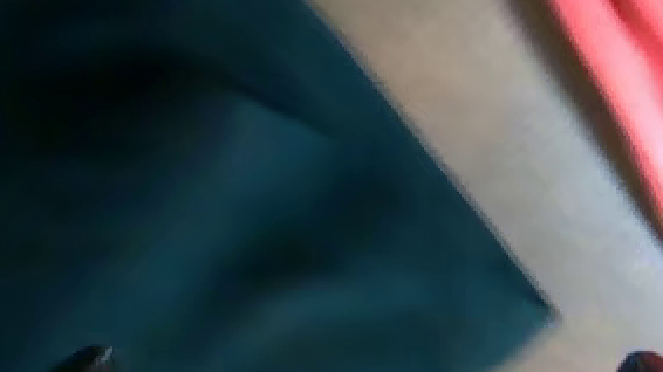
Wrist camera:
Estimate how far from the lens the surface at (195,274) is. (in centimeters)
20.5
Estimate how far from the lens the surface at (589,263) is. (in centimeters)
20.4
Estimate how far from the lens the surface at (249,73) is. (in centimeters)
18.7
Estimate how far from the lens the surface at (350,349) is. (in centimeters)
21.4
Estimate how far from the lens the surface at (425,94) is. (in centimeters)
18.8
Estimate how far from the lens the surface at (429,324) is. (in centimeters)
21.1
